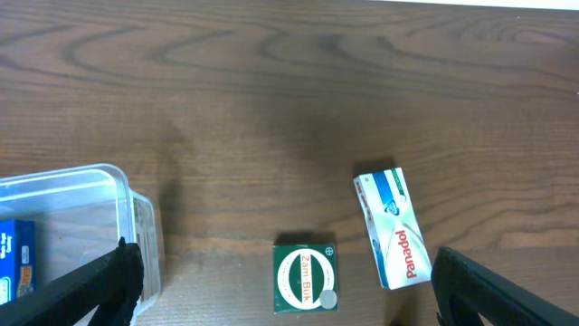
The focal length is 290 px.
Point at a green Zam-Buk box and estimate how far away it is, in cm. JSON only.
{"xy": [304, 262], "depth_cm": 29.0}
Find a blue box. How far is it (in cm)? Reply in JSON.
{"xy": [16, 230], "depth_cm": 27.1}
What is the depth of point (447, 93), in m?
0.391
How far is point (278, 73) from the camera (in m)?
0.375
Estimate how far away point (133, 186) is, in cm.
32.0
